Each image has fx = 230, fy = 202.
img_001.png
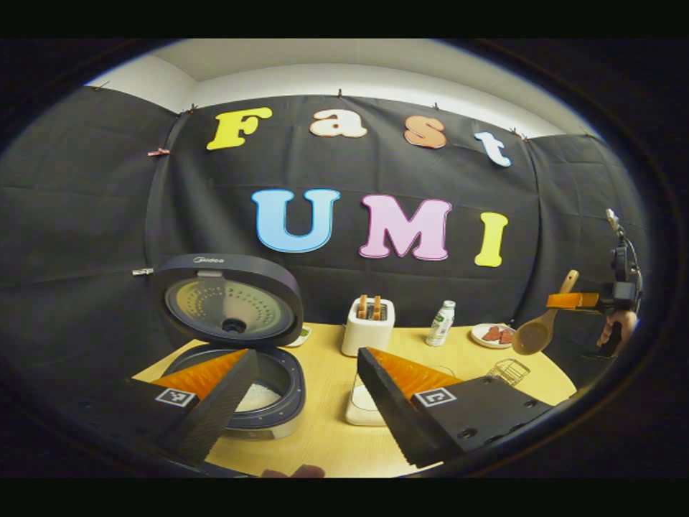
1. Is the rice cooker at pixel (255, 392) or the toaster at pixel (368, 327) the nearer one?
rice cooker
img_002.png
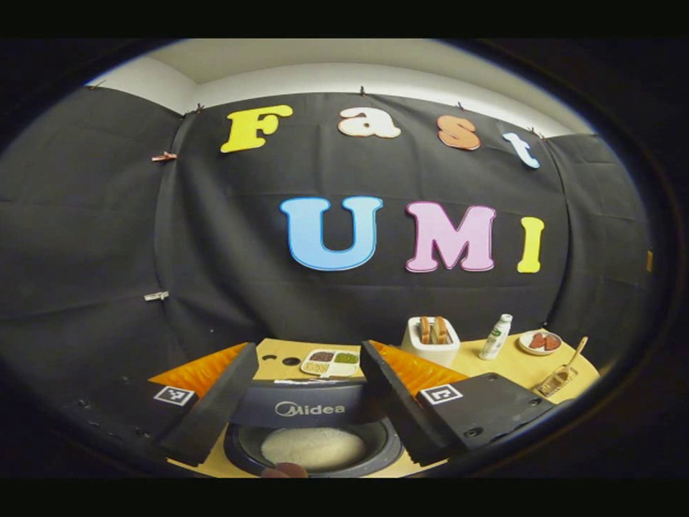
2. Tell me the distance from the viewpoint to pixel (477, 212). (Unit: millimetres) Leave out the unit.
759
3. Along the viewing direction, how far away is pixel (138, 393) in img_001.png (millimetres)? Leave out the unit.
47
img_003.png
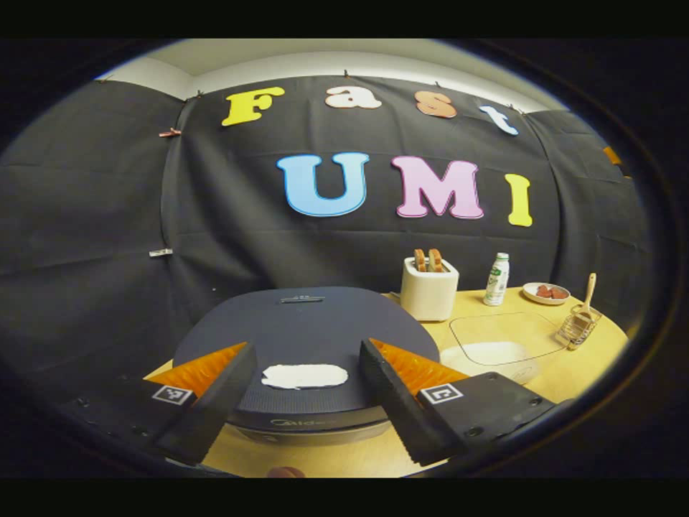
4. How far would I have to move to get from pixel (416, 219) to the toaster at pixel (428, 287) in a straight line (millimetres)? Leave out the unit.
365
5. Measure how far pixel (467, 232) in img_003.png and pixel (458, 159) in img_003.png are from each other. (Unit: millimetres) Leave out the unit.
332
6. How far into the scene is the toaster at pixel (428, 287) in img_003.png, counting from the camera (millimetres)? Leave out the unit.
543
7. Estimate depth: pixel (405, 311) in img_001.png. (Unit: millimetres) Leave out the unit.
921
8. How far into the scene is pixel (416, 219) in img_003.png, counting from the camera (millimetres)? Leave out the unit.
810
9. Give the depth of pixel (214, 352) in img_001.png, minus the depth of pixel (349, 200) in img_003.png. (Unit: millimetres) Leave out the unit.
-446
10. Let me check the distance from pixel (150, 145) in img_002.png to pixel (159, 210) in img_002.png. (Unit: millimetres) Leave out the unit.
328
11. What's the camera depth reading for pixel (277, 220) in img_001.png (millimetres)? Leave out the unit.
848
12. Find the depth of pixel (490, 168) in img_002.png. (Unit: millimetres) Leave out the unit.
740
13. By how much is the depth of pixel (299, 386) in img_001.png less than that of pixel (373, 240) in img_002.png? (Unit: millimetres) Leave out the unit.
465
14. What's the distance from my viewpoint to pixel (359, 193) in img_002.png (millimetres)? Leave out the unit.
750
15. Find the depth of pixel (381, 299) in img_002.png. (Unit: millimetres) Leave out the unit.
797
